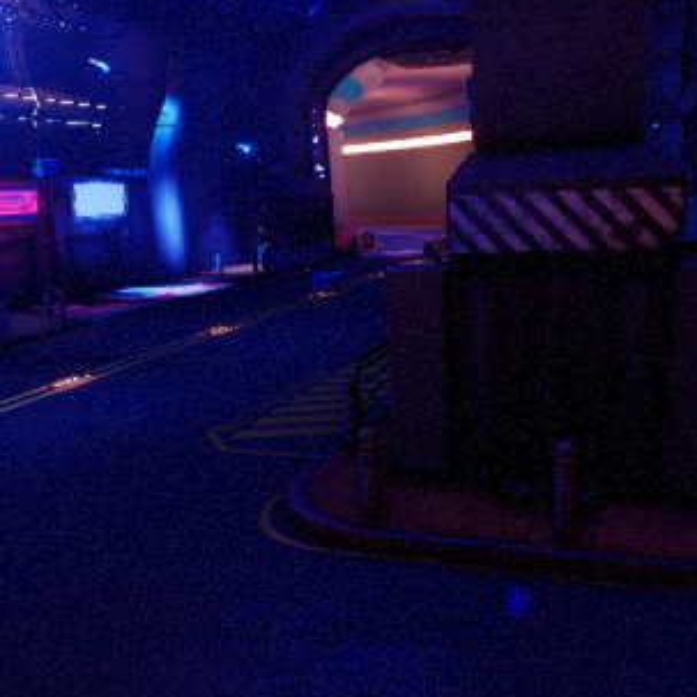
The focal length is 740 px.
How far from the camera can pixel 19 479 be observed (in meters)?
11.0

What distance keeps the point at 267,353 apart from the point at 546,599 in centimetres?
1297

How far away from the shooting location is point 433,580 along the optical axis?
724 centimetres

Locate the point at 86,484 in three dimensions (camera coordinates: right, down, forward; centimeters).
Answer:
(-369, 199, 1067)

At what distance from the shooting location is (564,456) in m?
7.22

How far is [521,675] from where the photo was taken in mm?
5660

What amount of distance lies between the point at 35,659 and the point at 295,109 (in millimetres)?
38509

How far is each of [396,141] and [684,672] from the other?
76.1 meters

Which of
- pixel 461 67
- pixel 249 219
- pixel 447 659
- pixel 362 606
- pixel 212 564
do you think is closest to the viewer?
pixel 447 659

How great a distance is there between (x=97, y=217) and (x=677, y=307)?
30.4m

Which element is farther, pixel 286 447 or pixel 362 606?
pixel 286 447

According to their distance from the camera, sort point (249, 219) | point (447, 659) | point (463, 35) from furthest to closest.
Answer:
point (249, 219), point (463, 35), point (447, 659)

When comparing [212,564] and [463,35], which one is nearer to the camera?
[212,564]

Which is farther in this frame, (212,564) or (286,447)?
(286,447)

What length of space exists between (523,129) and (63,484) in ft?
25.8

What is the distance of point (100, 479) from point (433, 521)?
525 centimetres

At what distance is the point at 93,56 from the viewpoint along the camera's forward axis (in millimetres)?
42182

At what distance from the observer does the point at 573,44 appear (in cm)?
853

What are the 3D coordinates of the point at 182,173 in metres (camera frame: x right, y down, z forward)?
(-7.69, -8.08, 36.78)

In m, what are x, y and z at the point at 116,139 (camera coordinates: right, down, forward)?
(-12.46, -11.15, 42.74)

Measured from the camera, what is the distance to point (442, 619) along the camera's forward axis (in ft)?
21.5

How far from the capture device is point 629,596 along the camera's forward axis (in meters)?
6.65

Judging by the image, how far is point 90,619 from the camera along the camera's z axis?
7.06 m
